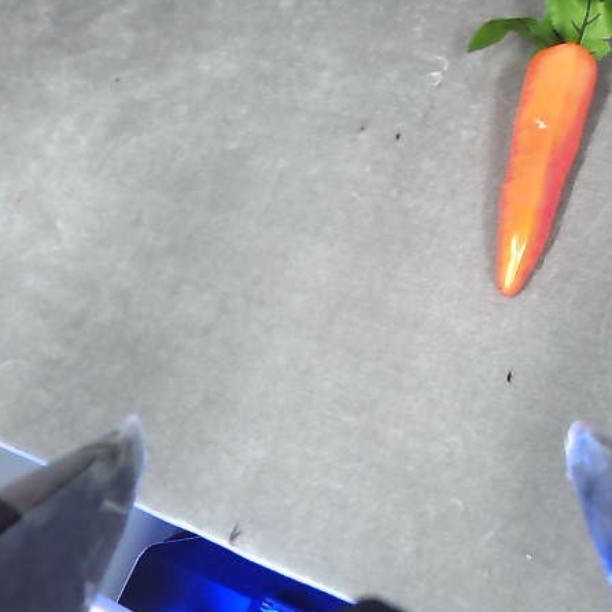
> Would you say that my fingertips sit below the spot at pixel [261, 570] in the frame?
No
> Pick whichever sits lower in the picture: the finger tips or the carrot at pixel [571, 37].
The finger tips
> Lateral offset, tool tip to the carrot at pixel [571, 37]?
0.119 m to the right
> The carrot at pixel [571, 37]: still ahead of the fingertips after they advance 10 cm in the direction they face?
Yes
